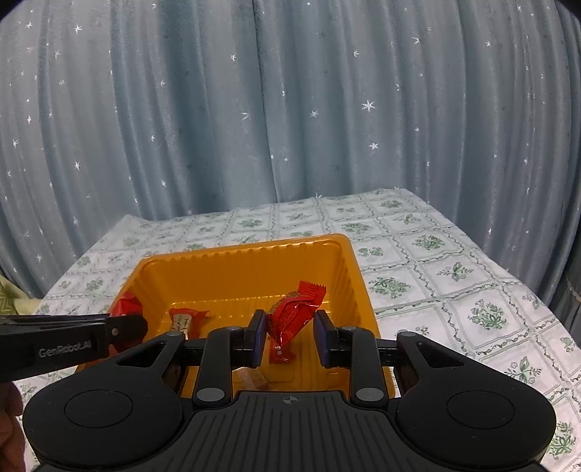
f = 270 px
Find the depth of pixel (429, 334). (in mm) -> 256 millimetres
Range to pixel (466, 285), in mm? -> 302 millimetres
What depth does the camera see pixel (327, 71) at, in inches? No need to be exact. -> 22 inches
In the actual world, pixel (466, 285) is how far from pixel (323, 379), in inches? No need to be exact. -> 9 inches
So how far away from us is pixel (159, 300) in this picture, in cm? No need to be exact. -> 34 centimetres
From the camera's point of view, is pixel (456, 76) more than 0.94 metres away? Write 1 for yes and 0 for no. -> 0
